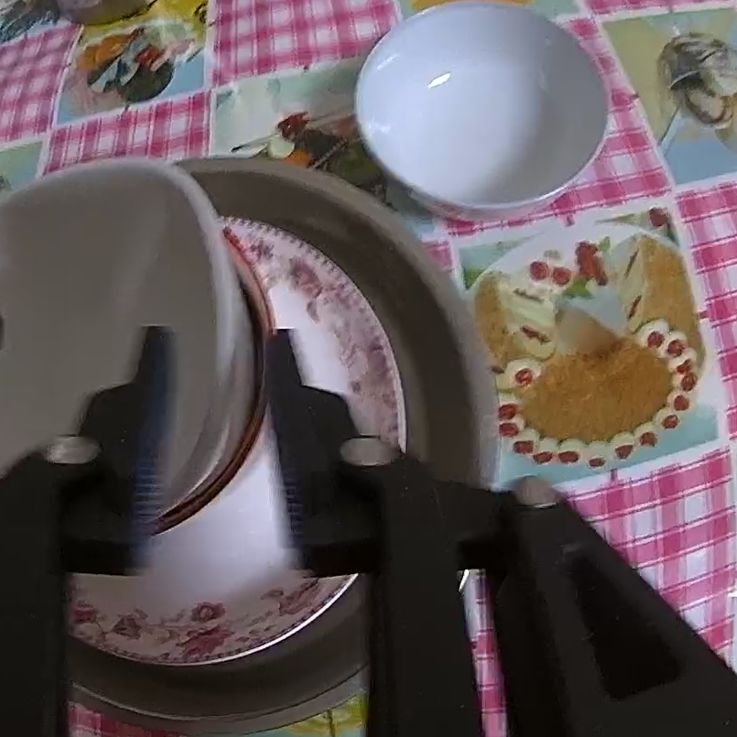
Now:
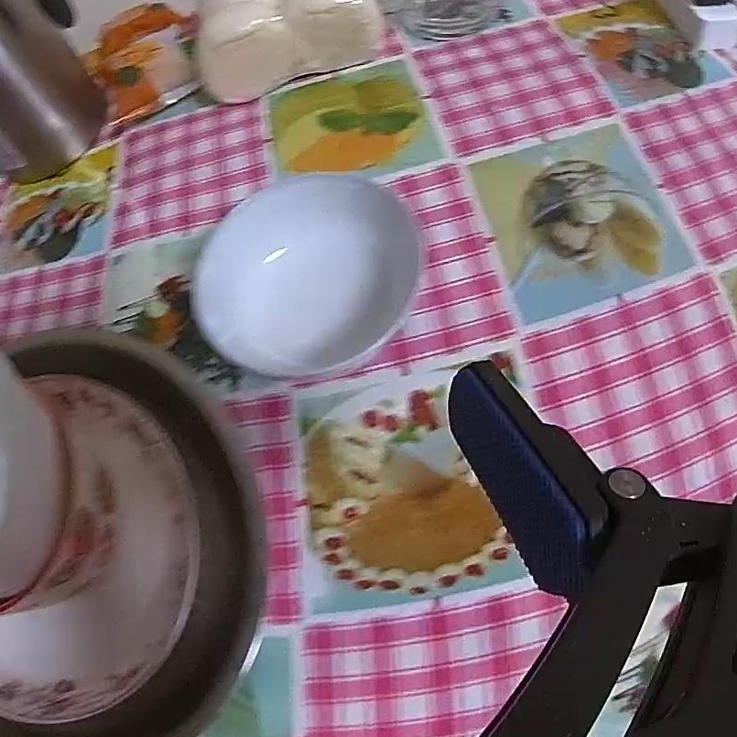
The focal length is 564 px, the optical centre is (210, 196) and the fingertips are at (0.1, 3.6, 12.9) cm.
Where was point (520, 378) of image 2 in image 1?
[677, 237]
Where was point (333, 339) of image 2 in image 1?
[505, 176]
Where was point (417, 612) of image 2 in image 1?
[595, 488]
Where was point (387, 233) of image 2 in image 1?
[552, 68]
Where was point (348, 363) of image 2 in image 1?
[520, 206]
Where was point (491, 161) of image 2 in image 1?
[624, 22]
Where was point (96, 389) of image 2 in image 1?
[241, 229]
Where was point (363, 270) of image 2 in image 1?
[529, 104]
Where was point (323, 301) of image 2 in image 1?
[493, 134]
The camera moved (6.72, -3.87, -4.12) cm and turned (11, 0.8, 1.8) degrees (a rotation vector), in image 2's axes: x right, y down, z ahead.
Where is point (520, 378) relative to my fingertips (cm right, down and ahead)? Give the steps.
Match in image 1: (677, 237)
Lens distortion: too large to triangulate
Depth by eye ≈ 23.3 cm
Right of the camera ≈ 15.0 cm
Down from the camera ≈ 8.8 cm
From the fingertips = (right, down, depth) − fingertips = (15.0, 8.8, 23.3) − (0.1, 3.6, 12.9) = (14.9, 5.2, 10.4) cm
Would the fingertips close on that exact spot? no
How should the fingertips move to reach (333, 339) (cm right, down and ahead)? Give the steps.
Match in image 1: (505, 176)
Lens distortion: too large to triangulate
Depth by eye ≈ 27.6 cm
Right of the camera ≈ 6.3 cm
Down from the camera ≈ 7.3 cm
From the fingertips = (right, down, depth) − fingertips = (6.3, 7.3, 27.6) − (0.1, 3.6, 12.9) = (6.2, 3.7, 14.7) cm
Would the fingertips close on that exact spot? no
